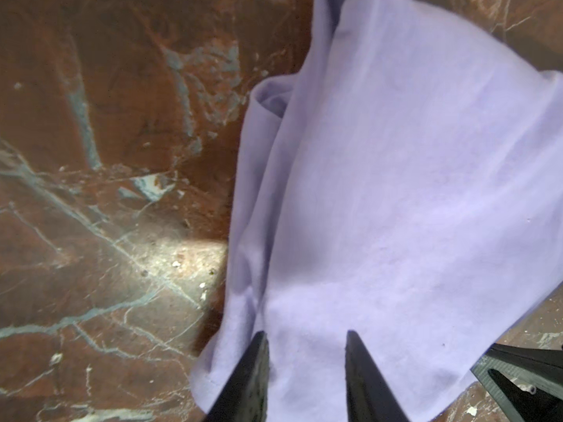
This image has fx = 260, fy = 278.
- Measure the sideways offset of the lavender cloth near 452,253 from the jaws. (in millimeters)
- right by 77 millimeters
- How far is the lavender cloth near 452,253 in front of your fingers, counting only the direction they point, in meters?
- approximately 0.048 meters
